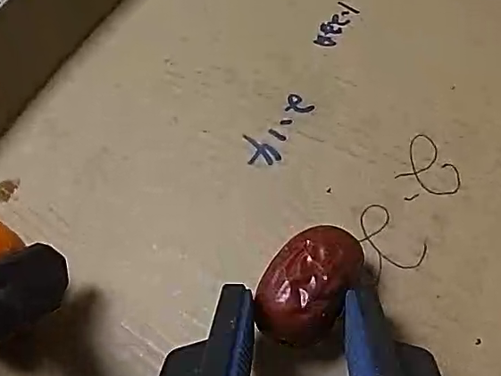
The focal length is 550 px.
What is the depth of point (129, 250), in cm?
15.4
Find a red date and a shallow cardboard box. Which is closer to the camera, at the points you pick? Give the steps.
Red date: pixel (302, 288), depth ≈ 12.0 cm
Shallow cardboard box: pixel (98, 112), depth ≈ 18.7 cm
Depths: 12.0 < 18.7
Closer: red date
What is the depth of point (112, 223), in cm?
16.0
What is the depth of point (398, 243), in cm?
14.1
